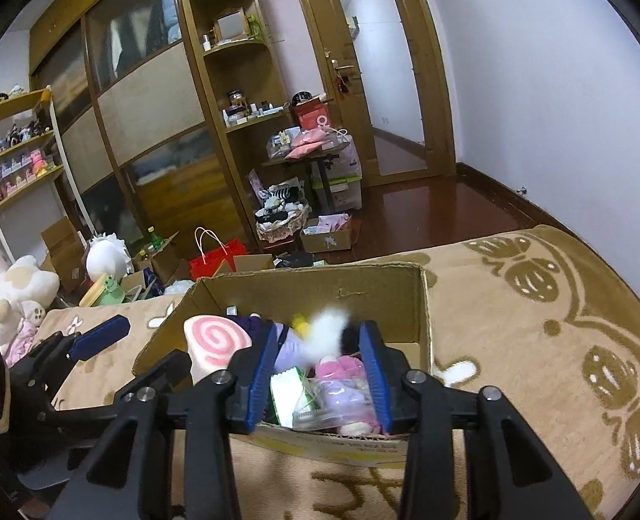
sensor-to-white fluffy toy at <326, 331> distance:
25.2 cm.
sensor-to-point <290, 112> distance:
144.1 cm.
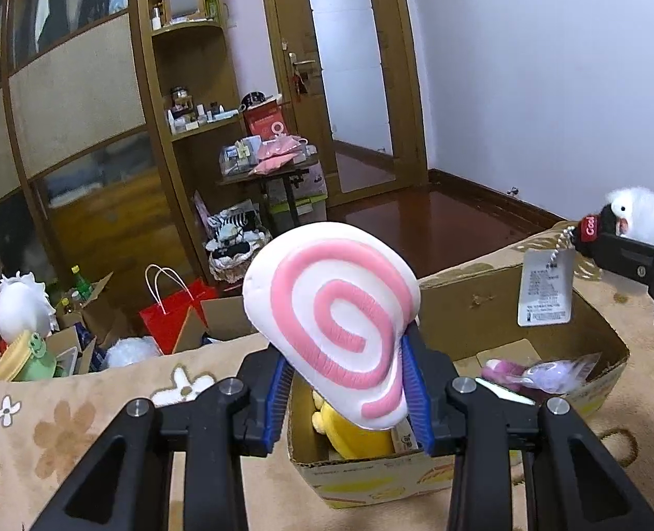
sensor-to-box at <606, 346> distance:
17.2 cm.
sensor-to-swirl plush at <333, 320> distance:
9.8 cm.
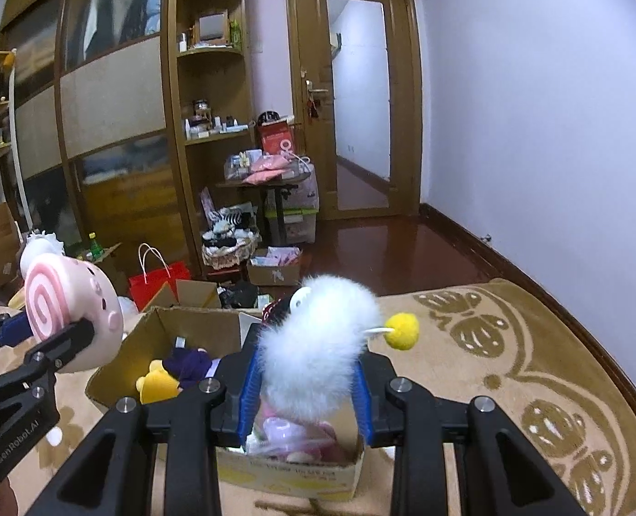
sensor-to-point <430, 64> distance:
154.2 cm.
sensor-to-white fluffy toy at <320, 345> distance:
8.8 cm.
